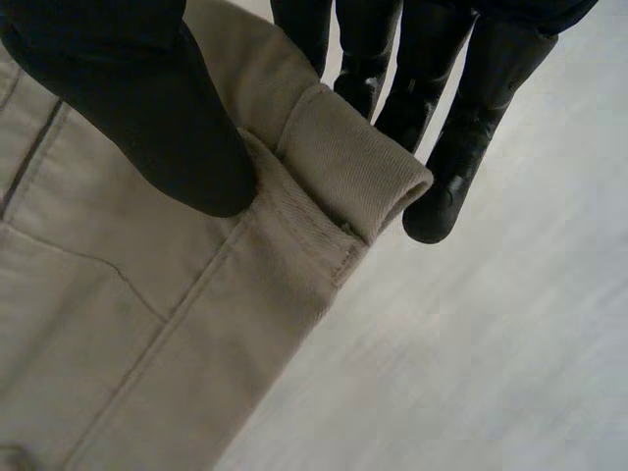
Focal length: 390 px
Please tell me the depth of the point at <544, 125> as seen from the camera.

About 690 mm

Find the distance between the point at <622, 330> and the camera.

About 556 mm

From the point at <622, 330>, how far is the point at <496, 326>?

About 183 mm

